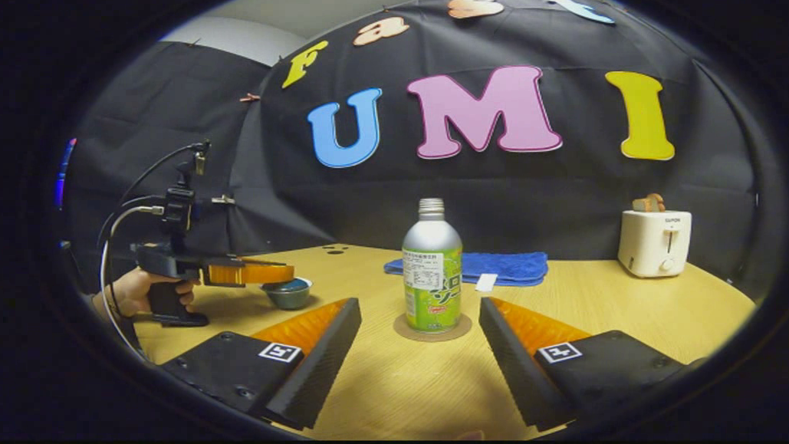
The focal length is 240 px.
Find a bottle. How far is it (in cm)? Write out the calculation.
Position in the image: (432, 241)
Edge pixels: (403, 265), (461, 265)
Size in pixels = 461 - 403 = 58 px
True size ≈ 5.9 cm
Distance from the camera = focal length × true size / size in pixels = 240 × 5.9 / 58 = 24.4 cm
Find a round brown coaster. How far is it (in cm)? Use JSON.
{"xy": [462, 327], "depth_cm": 25.6}
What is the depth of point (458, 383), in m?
0.155
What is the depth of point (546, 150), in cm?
52.5
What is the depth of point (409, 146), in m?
0.658
